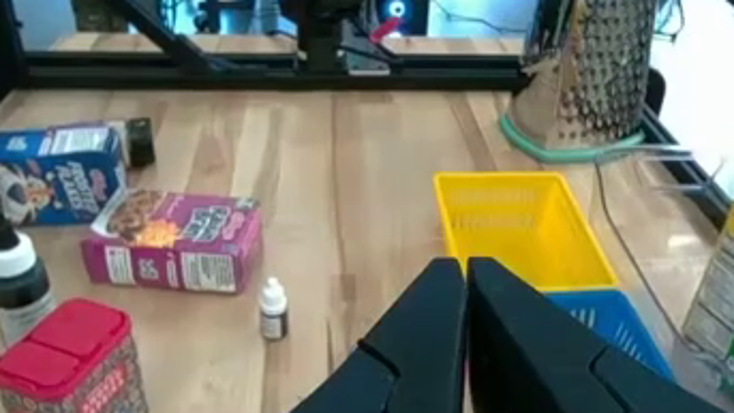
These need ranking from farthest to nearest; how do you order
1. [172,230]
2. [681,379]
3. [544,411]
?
[172,230] → [681,379] → [544,411]

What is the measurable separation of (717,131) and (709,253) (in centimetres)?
226.0

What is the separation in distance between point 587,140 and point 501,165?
0.10 meters

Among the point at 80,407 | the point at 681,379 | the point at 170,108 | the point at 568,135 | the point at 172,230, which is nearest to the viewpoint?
the point at 80,407

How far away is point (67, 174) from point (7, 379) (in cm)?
24.9

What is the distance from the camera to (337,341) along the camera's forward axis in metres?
0.51

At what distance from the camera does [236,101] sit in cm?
82.0

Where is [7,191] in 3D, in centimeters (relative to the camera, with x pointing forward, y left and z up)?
(58.0, 29.1, 1.3)

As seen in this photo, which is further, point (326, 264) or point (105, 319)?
point (326, 264)

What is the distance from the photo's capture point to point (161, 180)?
67.5cm

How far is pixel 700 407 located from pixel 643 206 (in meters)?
0.64

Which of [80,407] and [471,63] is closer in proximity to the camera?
[80,407]

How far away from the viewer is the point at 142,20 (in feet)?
2.61

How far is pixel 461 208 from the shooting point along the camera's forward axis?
59.3 centimetres

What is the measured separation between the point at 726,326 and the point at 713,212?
238 millimetres

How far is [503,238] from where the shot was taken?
0.60 meters

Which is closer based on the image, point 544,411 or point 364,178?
point 544,411

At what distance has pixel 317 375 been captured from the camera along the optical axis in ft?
1.57

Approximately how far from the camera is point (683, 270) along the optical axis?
1.897 ft

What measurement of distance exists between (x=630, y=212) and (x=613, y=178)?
2.45 inches

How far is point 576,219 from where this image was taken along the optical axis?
53.9 cm

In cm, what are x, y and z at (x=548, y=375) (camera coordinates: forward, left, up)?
(6.7, -1.8, -1.6)

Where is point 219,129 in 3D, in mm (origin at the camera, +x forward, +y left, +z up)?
(764, 159, 84)
